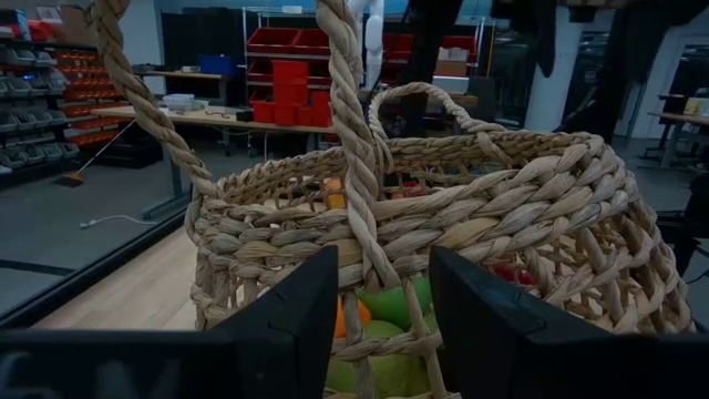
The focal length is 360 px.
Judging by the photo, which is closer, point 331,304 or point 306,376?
point 306,376

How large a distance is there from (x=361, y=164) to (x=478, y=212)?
49 millimetres

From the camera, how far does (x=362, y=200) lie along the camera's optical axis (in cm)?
13.8

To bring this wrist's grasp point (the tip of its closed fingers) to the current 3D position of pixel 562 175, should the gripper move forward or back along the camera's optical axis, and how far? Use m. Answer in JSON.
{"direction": "forward", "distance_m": 0.038}

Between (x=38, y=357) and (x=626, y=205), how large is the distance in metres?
0.19

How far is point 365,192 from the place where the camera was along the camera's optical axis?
5.43 inches

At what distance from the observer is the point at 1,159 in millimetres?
2909

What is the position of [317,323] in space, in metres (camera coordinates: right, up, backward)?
(-0.008, -0.024, -0.073)

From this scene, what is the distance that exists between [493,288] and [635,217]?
128 millimetres

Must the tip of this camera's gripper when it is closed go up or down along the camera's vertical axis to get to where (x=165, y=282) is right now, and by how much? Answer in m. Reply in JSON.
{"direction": "down", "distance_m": 0.081}

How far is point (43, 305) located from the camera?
37.9 cm

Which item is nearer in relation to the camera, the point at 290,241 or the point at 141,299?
the point at 290,241

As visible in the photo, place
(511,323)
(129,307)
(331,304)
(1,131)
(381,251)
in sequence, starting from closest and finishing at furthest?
(511,323) < (331,304) < (381,251) < (129,307) < (1,131)

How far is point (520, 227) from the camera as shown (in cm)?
13.8

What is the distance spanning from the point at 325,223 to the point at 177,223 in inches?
21.17

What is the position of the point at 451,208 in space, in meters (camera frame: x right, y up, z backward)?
(0.036, -0.002, -0.139)

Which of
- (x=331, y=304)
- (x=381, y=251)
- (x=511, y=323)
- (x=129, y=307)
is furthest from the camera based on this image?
(x=129, y=307)

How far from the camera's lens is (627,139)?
4568mm

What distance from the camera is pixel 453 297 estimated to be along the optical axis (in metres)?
0.09

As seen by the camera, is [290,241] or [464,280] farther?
[290,241]

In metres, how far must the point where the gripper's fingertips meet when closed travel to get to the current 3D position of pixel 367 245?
0.02

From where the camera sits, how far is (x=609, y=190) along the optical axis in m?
0.15

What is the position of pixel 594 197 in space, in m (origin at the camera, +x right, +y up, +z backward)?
(0.099, 0.002, -0.148)

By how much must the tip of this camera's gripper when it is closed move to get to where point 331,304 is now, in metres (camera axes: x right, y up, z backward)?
(-0.016, -0.006, 0.022)

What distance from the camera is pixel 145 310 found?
1.304 ft

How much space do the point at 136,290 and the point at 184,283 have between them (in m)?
0.05

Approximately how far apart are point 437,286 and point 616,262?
0.10m
